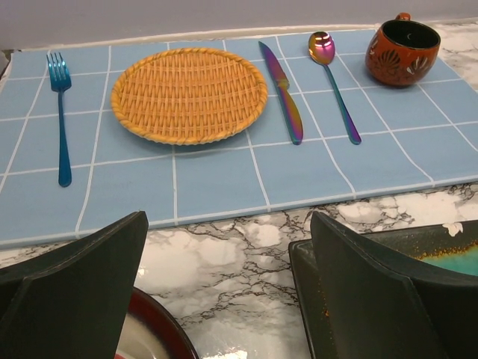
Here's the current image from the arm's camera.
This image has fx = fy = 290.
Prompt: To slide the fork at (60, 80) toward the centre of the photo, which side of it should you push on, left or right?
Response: left

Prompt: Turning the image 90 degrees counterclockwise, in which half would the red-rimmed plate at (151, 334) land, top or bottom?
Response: bottom

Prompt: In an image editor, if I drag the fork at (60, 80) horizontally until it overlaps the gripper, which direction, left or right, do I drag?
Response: right

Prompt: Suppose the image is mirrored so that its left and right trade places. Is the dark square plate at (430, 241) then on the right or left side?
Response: left

